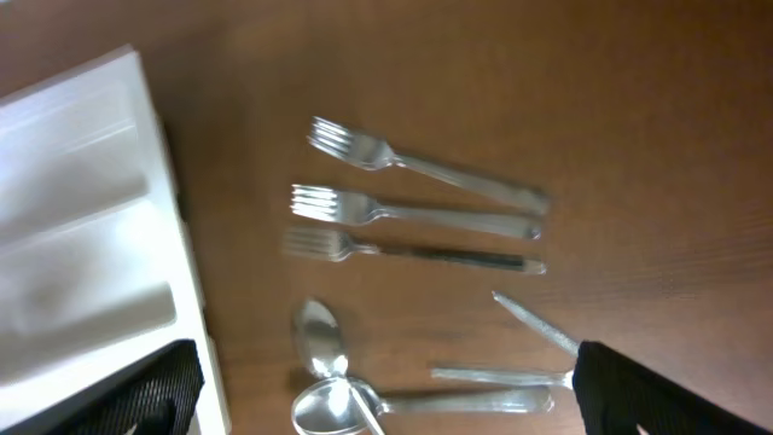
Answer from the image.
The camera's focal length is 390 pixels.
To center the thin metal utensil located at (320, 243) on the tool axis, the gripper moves 5.3 centimetres left and 8.3 centimetres down.
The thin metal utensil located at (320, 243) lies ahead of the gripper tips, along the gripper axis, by 21.3 centimetres.
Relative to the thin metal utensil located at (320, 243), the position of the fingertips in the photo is lower.
